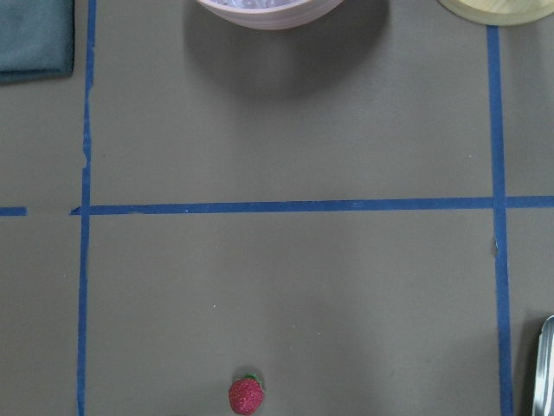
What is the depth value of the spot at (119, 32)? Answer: around 422 mm
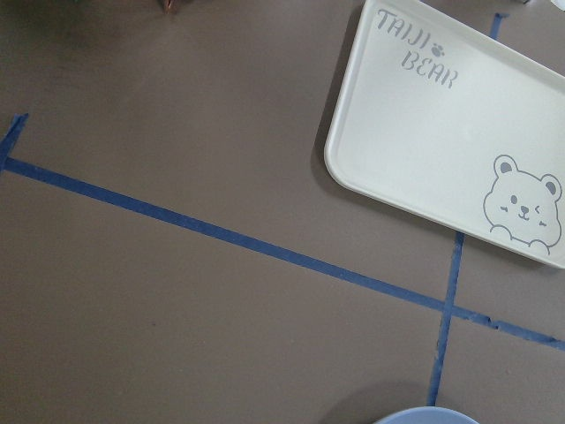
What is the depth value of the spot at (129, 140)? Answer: around 332 mm
